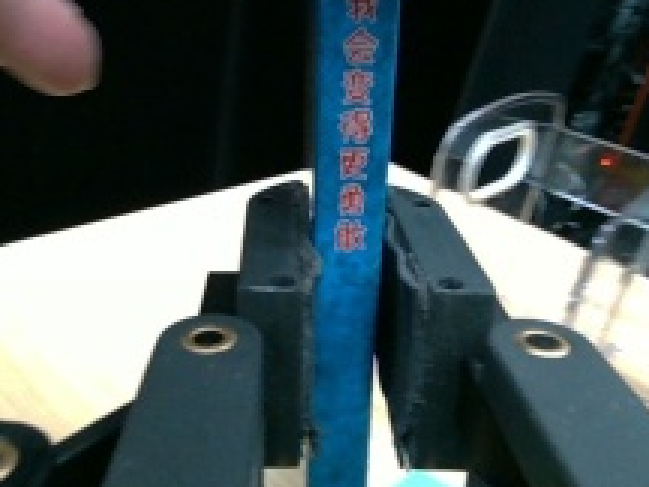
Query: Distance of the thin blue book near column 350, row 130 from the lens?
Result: 0.080m.
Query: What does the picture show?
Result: A black gripper holds a thin blue book with red Chinese characters on its spine above a pale wooden table, with a clear plastic container to the right and a fingertip at the upper left.
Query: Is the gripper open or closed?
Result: Closed on an object
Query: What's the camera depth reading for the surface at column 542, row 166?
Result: 0.403m.
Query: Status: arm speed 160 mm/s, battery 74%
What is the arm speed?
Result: The arm speed is 160 mm/s.
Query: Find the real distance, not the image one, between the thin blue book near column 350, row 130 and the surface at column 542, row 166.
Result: 0.348m.
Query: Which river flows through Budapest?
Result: The Danube flows through Budapest.
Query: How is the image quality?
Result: Slightly blurry and grainy
